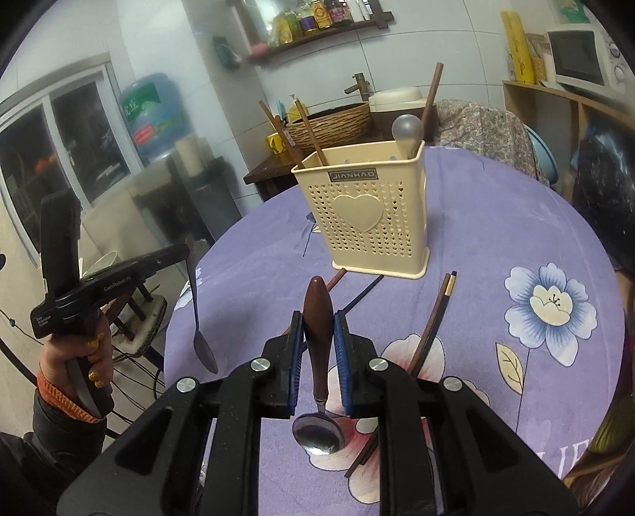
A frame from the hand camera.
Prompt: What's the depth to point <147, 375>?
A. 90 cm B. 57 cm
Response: A.

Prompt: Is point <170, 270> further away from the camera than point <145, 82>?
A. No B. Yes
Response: B.

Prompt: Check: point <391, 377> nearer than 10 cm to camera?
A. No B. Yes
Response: B.

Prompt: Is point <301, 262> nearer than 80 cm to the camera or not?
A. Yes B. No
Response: A.

